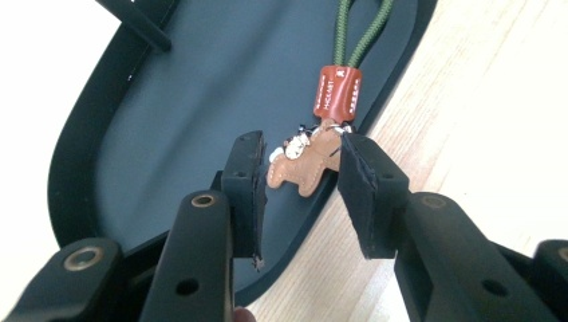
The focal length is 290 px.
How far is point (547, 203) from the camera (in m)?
0.183
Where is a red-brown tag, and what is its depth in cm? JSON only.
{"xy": [339, 77], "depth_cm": 18.0}
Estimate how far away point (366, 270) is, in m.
0.189
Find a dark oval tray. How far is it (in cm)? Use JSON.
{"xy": [168, 103], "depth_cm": 19.8}
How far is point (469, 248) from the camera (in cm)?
6.0
